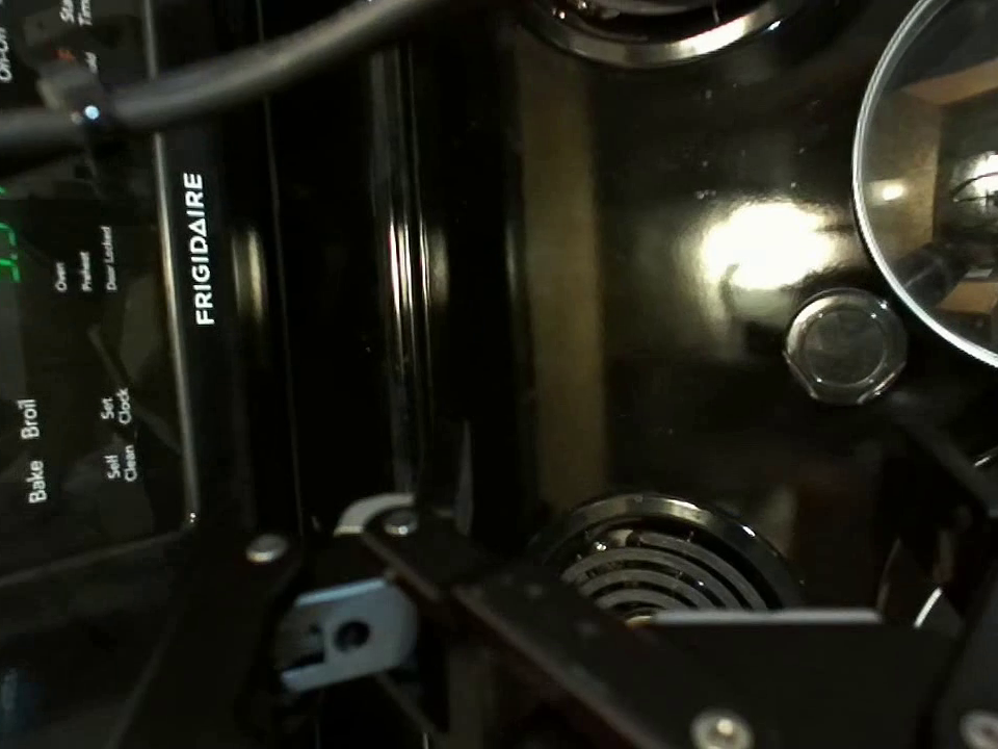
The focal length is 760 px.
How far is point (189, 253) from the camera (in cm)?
31.9
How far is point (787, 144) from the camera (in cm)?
39.3
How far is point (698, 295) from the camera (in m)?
0.419
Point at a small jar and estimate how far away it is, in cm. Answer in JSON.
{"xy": [845, 347], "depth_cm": 28.7}
